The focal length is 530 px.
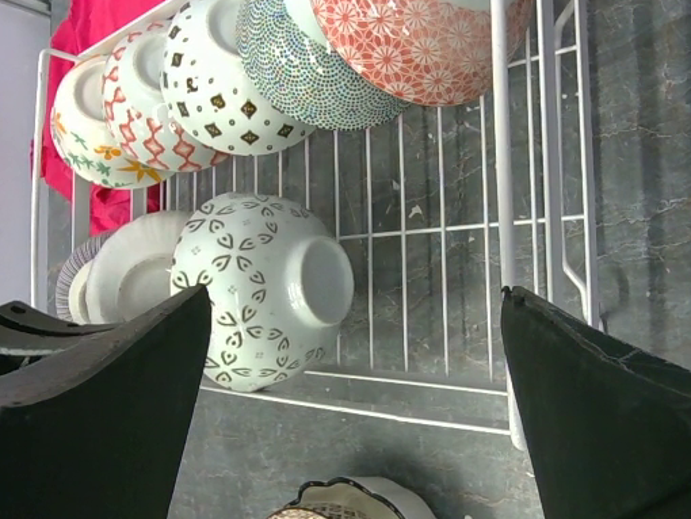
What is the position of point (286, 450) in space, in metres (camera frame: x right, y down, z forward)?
(-0.048, 0.157, 0.441)

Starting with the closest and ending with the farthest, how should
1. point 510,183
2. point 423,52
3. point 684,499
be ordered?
point 684,499 < point 510,183 < point 423,52

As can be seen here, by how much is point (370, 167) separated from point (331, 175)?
0.038 meters

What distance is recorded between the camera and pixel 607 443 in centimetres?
8.7

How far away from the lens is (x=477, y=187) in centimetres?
33.4

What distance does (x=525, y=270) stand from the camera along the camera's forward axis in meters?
0.314

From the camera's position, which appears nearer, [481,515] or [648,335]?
[648,335]

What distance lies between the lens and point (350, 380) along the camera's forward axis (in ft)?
1.310

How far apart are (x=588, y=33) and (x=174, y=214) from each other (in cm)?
28.4

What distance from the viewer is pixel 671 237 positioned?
26.6 cm

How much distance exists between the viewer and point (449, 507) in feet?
1.135

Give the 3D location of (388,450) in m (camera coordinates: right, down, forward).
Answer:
(0.030, 0.135, 0.376)

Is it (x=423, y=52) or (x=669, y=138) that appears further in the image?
(x=669, y=138)

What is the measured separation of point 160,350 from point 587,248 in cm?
24.6

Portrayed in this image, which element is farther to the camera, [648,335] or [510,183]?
[648,335]

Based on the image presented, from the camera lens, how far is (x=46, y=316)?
294 millimetres

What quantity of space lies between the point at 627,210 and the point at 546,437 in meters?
0.208

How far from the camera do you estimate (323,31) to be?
241 millimetres

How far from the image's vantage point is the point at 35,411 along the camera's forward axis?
0.071 meters

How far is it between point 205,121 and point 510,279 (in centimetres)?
22.2

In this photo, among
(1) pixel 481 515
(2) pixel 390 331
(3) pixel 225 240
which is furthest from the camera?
(2) pixel 390 331

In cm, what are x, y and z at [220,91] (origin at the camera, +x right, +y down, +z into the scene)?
(-7.3, -9.8, 30.6)

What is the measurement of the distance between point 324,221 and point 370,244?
4.9 cm
